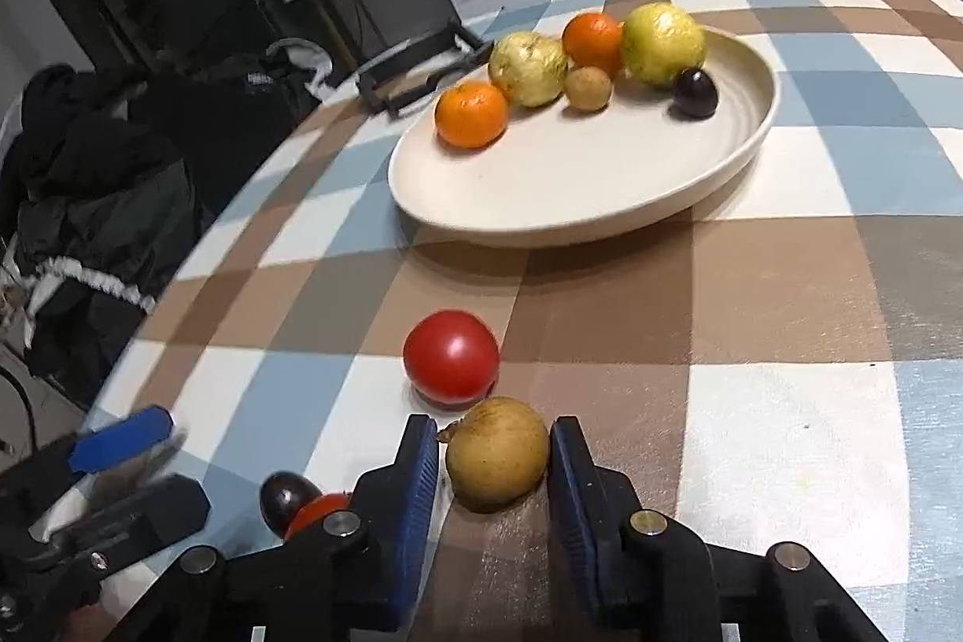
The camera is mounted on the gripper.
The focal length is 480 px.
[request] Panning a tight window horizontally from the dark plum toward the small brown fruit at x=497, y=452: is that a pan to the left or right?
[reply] right
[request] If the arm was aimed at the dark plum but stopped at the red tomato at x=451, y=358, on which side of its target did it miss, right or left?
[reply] right
